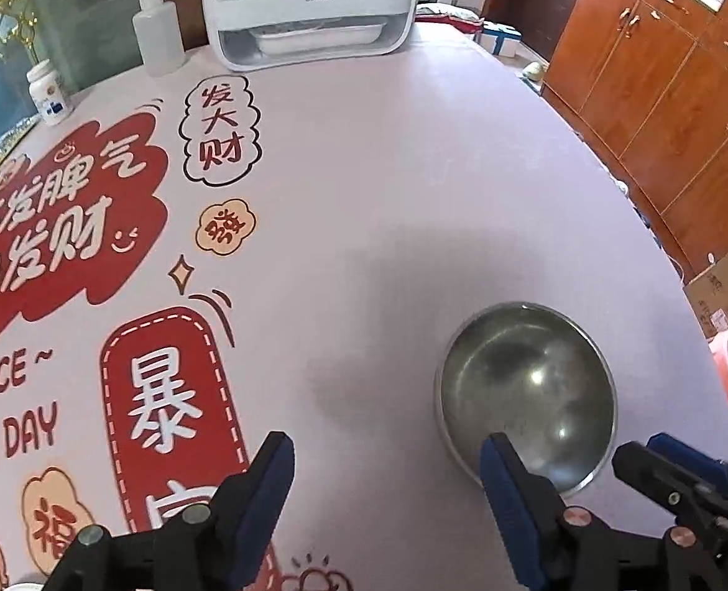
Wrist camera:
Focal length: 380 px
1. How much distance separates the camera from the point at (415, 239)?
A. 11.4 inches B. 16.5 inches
A
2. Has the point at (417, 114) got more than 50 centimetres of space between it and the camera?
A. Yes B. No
B
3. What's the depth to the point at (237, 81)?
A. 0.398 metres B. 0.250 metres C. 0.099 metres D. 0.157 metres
A
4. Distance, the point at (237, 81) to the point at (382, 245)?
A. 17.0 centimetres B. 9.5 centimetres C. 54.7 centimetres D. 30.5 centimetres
D
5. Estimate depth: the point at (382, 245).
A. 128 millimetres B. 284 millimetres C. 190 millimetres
B
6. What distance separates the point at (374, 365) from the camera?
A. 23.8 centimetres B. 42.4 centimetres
A
